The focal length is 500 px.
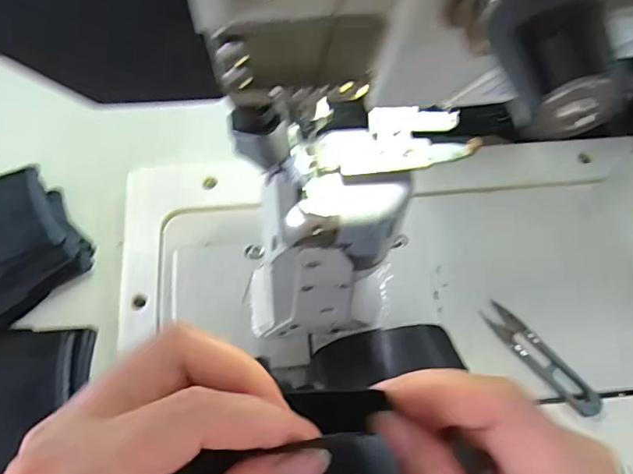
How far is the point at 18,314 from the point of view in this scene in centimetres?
39.0

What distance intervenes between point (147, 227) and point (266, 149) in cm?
24.8

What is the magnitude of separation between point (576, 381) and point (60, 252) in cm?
40.3

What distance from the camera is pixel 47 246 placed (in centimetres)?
39.6

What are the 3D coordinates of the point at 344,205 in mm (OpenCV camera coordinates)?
(13, -14, 230)

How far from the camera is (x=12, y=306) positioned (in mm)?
386

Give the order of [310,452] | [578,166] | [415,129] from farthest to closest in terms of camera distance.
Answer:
[578,166], [415,129], [310,452]

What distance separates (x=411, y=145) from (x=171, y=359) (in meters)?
0.141

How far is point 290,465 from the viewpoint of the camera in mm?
155

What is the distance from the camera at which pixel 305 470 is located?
0.512ft

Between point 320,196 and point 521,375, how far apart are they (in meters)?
0.234

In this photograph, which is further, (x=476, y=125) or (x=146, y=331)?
(x=476, y=125)

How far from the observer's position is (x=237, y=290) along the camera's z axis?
0.388m

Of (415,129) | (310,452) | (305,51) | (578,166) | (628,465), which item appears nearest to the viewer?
(305,51)

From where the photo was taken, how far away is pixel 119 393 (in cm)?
15.4

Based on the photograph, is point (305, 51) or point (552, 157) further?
point (552, 157)

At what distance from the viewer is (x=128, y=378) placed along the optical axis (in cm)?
15.6

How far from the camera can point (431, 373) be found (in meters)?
0.173

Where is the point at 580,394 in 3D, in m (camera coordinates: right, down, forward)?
(0.190, 0.113, 0.361)

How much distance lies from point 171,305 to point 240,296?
53mm

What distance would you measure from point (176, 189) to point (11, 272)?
0.464 ft

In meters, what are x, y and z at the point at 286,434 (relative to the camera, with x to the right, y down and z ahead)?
(-0.009, 0.061, 0.155)

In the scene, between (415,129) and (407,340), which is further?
(407,340)
